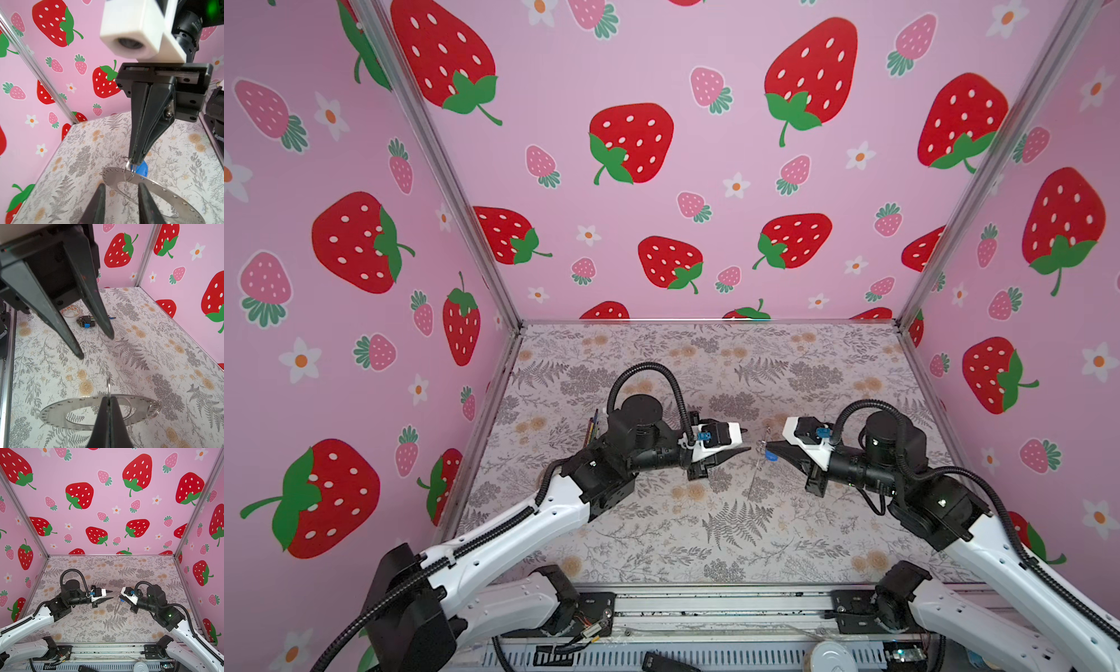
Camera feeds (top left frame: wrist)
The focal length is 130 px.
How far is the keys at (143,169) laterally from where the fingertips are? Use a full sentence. The TCP must translate sideways to align with the keys at (143,169), by 2.6 centimetres to the right.
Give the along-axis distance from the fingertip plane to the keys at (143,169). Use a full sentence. Along the gripper's pointing direction, the keys at (143,169) lies ahead of the fingertips by 4.5 centimetres.
